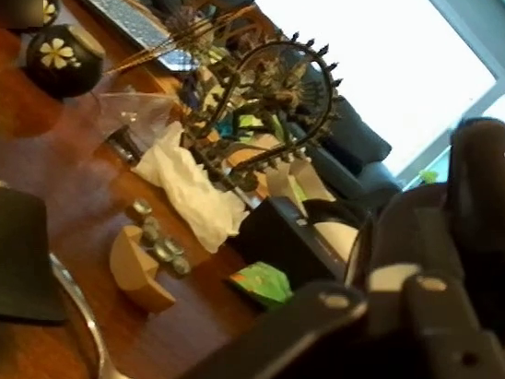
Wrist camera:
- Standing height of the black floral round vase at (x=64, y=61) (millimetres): 56
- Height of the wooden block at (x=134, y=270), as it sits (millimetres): 26
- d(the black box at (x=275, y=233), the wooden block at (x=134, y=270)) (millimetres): 257
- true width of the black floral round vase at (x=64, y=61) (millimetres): 70
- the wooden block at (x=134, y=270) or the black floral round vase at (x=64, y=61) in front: wooden block
